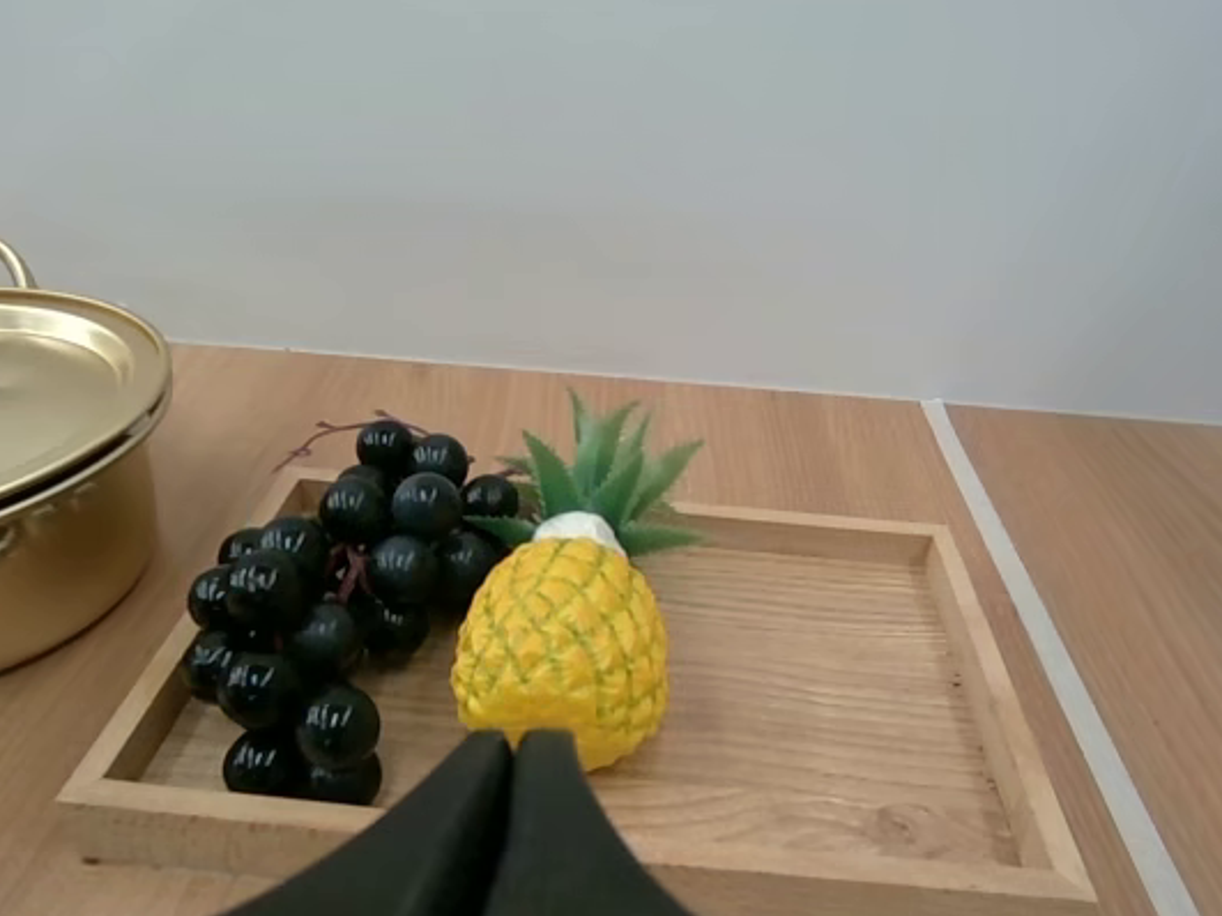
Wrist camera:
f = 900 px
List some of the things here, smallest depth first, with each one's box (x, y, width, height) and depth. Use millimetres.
- yellow toy pineapple: [451, 396, 251, 375], 227 mm
- black grape bunch: [182, 419, 336, 387], 238 mm

